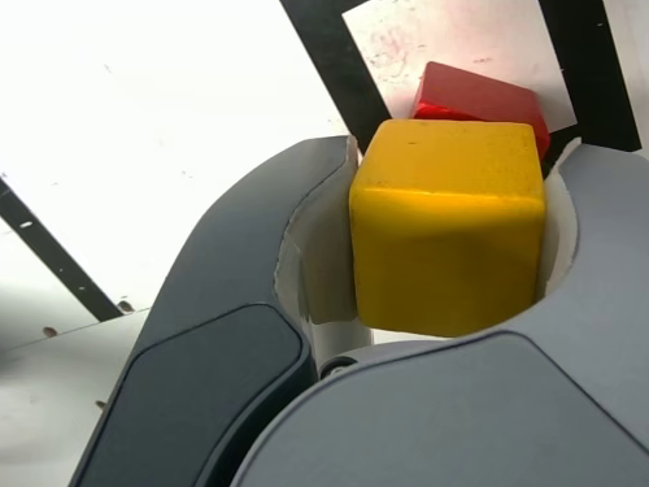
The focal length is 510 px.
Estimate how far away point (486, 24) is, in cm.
17.0
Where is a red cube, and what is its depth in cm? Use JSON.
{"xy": [484, 101], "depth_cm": 16.1}
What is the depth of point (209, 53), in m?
0.193
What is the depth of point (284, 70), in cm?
19.1
